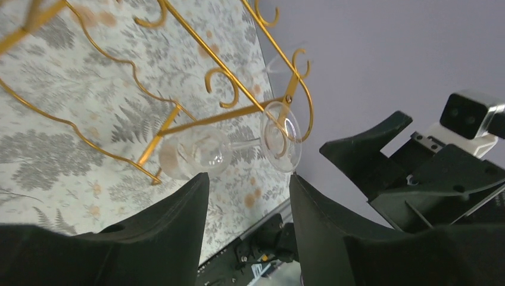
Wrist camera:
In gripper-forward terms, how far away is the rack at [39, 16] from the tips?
288 mm.
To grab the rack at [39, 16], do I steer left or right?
Left.
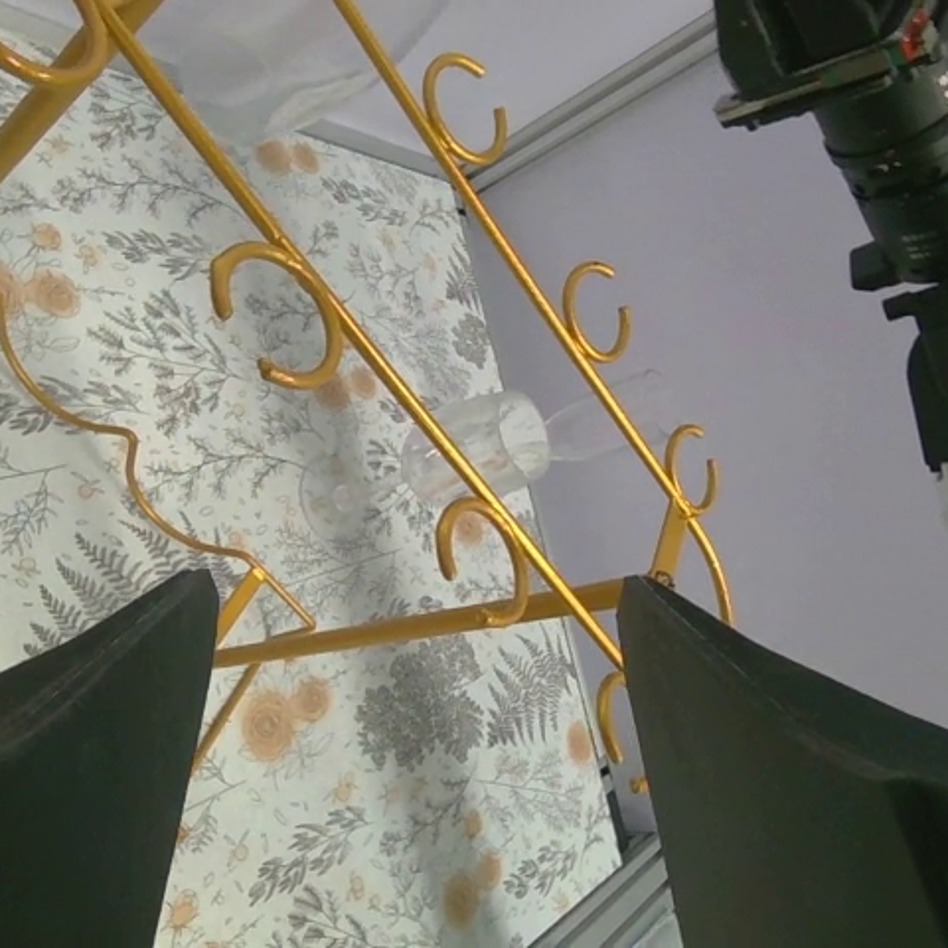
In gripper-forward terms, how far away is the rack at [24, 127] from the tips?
155 mm.
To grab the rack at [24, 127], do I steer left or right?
Left.
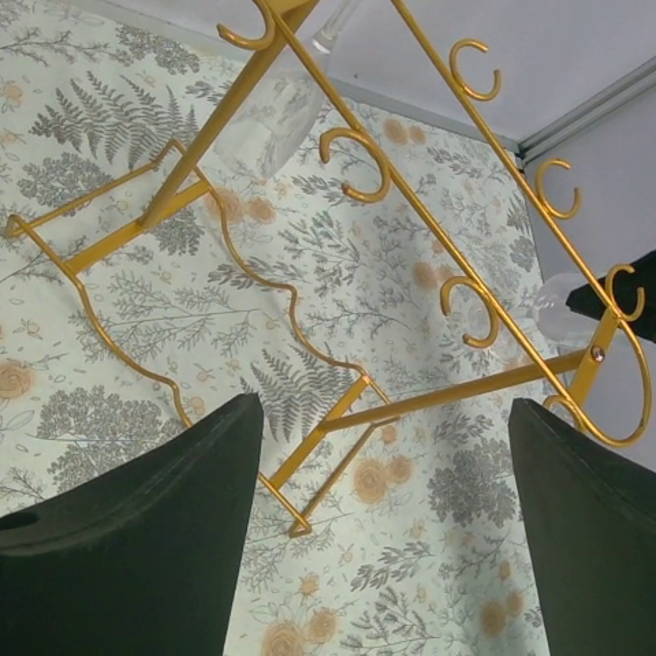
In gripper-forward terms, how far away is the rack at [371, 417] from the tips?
169 mm.
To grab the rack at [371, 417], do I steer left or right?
Left.
